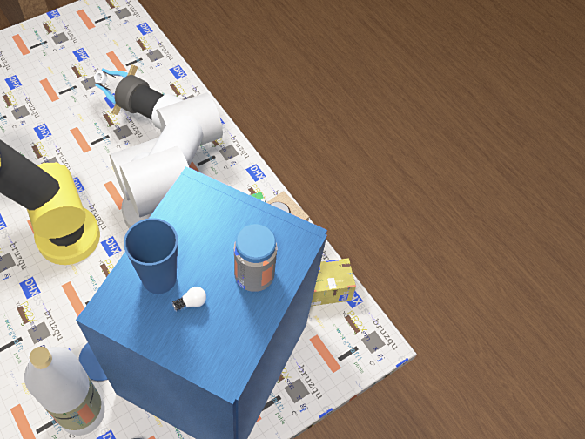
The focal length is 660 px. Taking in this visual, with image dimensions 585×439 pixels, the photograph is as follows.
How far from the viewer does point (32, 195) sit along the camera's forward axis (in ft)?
3.910

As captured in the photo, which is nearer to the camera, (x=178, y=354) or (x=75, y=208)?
(x=178, y=354)

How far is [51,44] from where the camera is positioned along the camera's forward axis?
1718 mm

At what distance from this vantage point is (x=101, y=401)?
1205 millimetres

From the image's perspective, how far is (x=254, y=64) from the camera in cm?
282.9

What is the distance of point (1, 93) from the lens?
1.620 m

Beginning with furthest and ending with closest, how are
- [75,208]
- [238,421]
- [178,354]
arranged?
[75,208] > [238,421] > [178,354]

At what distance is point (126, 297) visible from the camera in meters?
0.961

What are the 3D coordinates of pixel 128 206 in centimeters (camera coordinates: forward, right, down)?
(143.2, -36.2, -2.8)

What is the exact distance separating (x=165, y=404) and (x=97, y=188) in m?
0.595

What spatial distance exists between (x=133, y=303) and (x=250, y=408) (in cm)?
27.2

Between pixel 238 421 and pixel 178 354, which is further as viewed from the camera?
pixel 238 421

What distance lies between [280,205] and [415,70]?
1.736 meters

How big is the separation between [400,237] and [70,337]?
141.2 cm

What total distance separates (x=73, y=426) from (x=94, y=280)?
1.080ft

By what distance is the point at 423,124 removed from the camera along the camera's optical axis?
2715 millimetres

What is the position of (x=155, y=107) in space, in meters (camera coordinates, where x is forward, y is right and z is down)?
(1.352, -0.285, -0.233)

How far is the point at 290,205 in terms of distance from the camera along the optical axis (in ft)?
4.759

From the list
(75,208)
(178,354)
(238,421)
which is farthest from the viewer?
(75,208)

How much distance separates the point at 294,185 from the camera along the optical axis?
2.512 metres

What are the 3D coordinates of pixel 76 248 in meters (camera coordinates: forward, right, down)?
(1.370, -0.459, 0.062)

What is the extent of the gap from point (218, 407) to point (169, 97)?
2.264 feet
